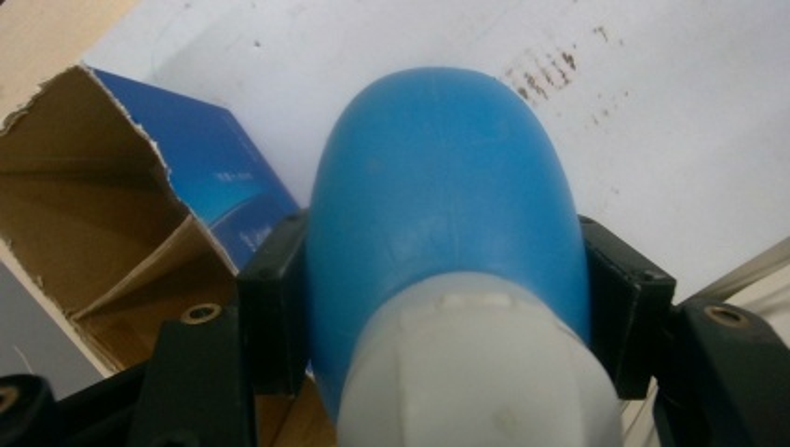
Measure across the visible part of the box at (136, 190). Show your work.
Real span ≈ 18.4 cm
Endpoints: (33, 284), (225, 110)
Span in pixels = √((225 − 33)² + (284 − 110)²) = 259 px
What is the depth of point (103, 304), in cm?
23.7
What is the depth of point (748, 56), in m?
0.330
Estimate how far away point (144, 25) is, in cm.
35.7
